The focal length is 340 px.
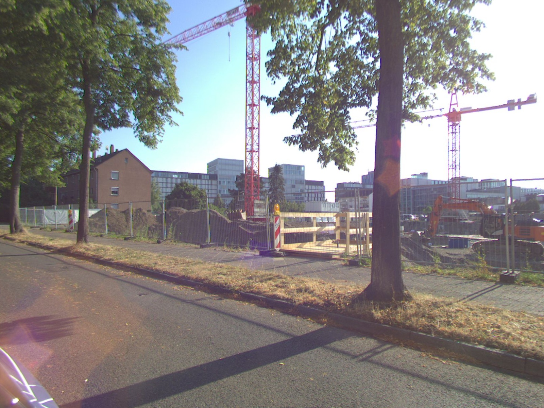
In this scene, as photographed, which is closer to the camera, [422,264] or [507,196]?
[507,196]

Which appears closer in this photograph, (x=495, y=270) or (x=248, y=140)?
(x=495, y=270)

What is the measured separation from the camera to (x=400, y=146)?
496 centimetres

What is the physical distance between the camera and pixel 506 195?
6549 mm

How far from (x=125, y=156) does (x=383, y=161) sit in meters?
64.1

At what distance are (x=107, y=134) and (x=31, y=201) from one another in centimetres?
5064

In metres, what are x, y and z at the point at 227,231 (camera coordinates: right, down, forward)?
(-3.75, 2.31, 29.34)

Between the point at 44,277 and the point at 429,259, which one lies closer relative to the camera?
the point at 44,277

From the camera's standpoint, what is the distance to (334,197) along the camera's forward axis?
9320 mm

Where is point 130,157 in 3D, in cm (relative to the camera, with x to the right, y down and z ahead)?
(-2547, -819, 6270)

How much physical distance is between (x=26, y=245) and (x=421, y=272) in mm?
23398

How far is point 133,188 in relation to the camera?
206ft

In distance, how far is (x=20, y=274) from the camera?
9152 millimetres

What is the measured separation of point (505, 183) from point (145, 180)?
212 feet

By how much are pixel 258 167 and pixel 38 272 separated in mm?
58492

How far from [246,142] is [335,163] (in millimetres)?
60177

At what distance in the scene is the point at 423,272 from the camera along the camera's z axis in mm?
22673

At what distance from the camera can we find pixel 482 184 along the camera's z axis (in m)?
6.87

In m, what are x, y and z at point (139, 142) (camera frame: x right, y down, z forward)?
(-6.50, -2.95, 17.08)

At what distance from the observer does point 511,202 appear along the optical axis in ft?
21.2

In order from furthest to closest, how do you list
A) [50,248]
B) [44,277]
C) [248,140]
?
[248,140], [50,248], [44,277]

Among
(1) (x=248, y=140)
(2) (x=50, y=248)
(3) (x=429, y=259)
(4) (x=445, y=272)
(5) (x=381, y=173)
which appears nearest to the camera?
(5) (x=381, y=173)

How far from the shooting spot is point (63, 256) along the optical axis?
43.5 ft
